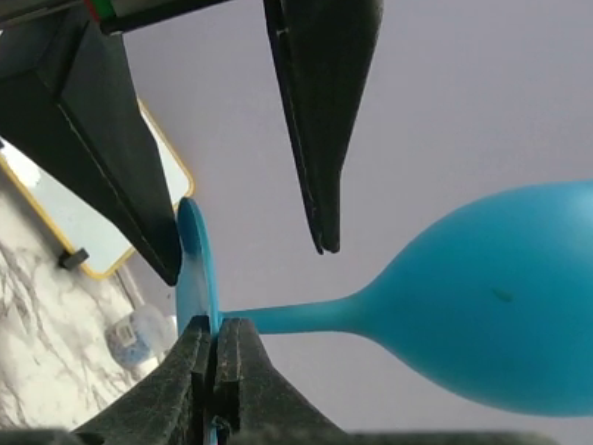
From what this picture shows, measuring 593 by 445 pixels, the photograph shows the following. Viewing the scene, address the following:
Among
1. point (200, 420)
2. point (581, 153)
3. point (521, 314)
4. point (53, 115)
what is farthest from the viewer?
point (581, 153)

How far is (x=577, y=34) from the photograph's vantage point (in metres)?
0.699

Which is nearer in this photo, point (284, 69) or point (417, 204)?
point (284, 69)

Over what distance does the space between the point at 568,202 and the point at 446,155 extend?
1.842ft

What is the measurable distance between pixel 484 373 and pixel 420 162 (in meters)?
0.578

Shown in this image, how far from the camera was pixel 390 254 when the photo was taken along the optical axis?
2.416 ft

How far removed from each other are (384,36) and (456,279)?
624mm

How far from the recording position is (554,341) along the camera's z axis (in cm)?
16.7

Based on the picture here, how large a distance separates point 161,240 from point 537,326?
0.109m

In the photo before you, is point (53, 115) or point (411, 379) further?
point (411, 379)

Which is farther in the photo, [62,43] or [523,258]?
[523,258]

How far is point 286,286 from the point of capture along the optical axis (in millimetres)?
760

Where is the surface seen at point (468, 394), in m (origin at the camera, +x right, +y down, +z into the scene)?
(0.054, 0.054, 0.184)

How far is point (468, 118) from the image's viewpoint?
0.722 meters

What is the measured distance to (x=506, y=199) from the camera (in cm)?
18.5

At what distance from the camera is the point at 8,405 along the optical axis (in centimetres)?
45.3

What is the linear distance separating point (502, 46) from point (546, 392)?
622 millimetres

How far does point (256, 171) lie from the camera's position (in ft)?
2.532

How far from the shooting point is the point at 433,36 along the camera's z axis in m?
0.731

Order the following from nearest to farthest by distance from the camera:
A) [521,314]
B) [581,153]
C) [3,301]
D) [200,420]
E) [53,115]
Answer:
[200,420] < [53,115] < [521,314] < [3,301] < [581,153]

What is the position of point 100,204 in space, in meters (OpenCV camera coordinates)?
(-0.052, -0.005, 0.151)

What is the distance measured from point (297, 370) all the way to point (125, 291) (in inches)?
9.97

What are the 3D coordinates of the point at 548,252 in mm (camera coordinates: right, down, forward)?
(71, 9, 169)
